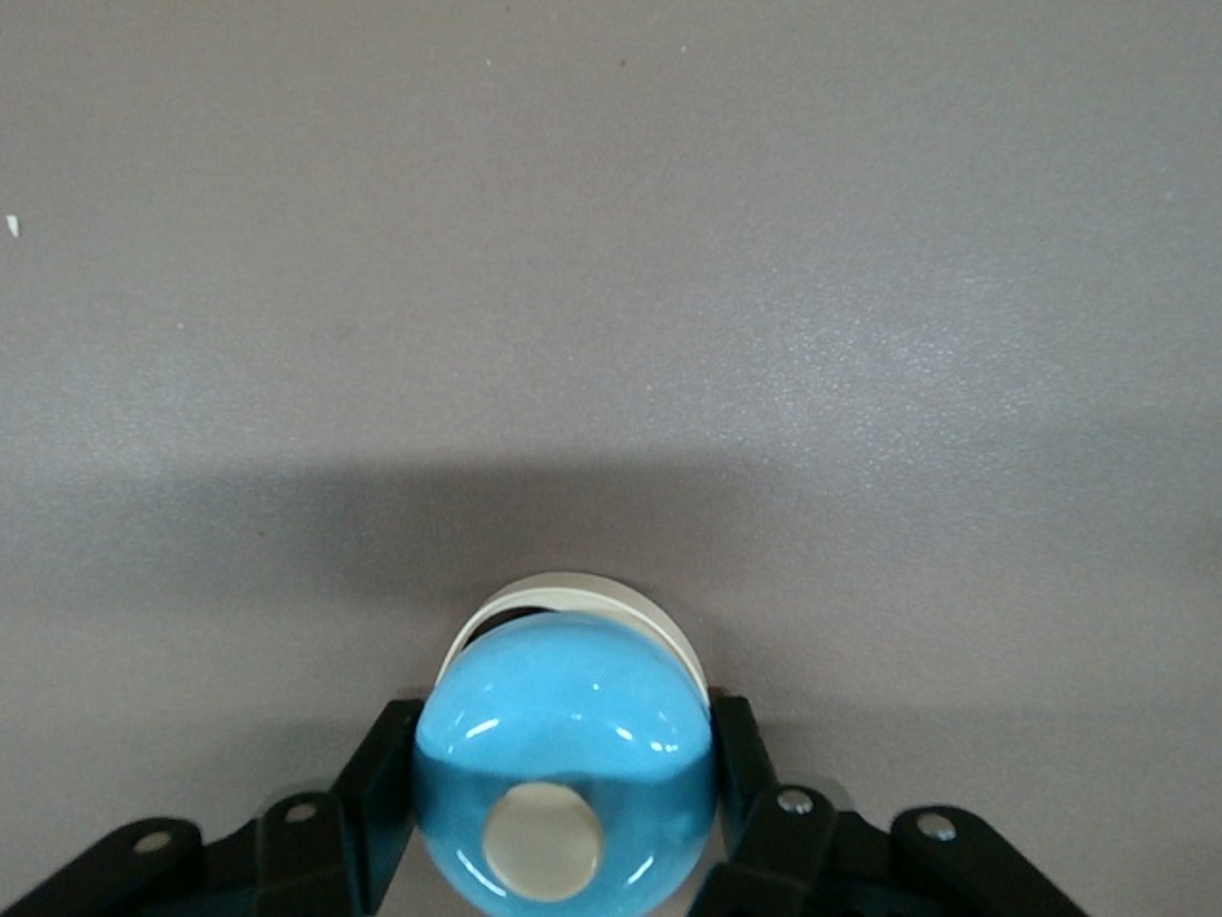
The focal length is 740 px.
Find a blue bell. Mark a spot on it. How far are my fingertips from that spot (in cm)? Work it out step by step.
Where the fingertips would meet: at (566, 730), depth ≈ 16.4 cm
Blue bell: at (566, 793), depth ≈ 11.5 cm
Forward = object depth - fingertip depth = 11.5 - 16.4 = -4.9 cm
Right of the fingertips ≈ 0.3 cm
Down from the fingertips ≈ -0.8 cm
Straight-line distance = sqrt(forward^2 + right^2 + down^2) = sqrt((-4.9)^2 + 0.3^2 + (-0.8)^2) = 5.0 cm
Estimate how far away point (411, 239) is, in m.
0.158
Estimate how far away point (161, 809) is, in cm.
16.3
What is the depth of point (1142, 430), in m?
0.149
